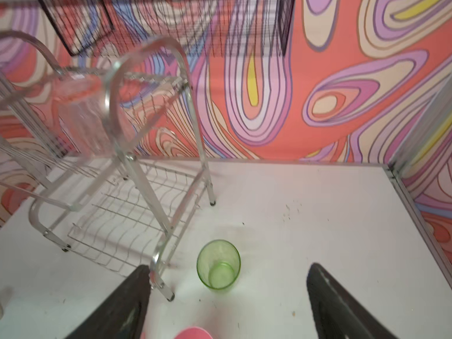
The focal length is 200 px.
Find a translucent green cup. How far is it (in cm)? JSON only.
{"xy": [218, 266], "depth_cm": 45.3}
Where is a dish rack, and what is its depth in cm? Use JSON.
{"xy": [112, 207], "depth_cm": 57.8}
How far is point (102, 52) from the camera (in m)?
0.52
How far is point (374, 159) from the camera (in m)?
0.63
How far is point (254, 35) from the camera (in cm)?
45.3
